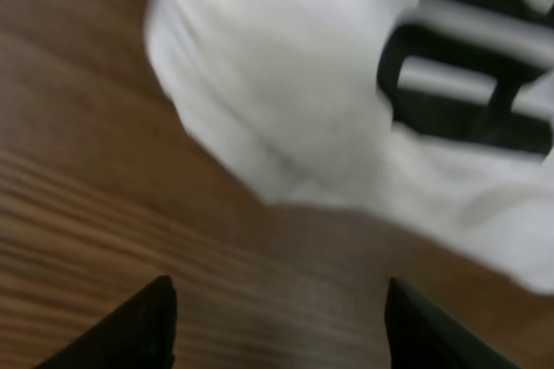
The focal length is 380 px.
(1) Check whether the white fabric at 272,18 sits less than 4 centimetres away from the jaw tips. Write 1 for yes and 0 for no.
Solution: 0
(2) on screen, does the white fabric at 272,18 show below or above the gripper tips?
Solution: above
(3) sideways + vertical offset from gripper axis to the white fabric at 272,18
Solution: left by 0.3 centimetres, up by 5.8 centimetres
